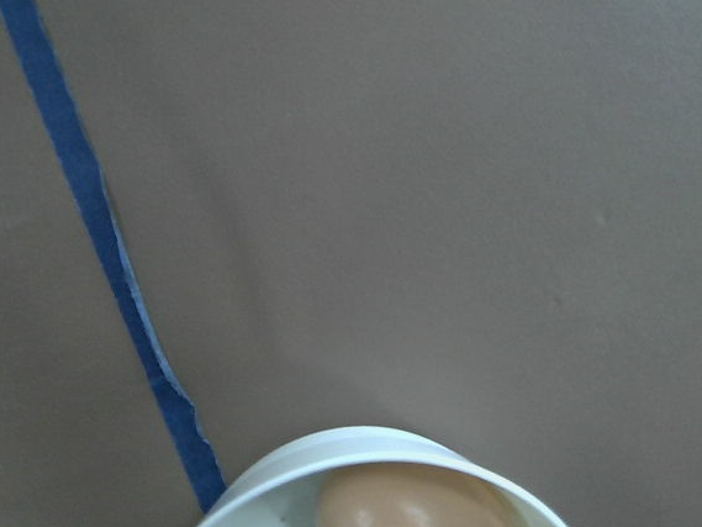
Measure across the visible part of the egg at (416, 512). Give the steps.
Real span: about 5.4 cm
Opposite edges: (317, 512), (512, 512)
Apparent span = 512 - 317 = 195 px
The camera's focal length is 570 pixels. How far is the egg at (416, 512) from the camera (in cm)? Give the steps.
Distance = focal length * real span / apparent span = 570 * 5.4 / 195 = 15.8 cm
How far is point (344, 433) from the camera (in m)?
0.170
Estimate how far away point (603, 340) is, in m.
0.182
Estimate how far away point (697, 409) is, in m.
0.188
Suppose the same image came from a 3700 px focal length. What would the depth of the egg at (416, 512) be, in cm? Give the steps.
Distance = focal length * real span / apparent span = 3700 * 5.4 / 195 = 102.5 cm
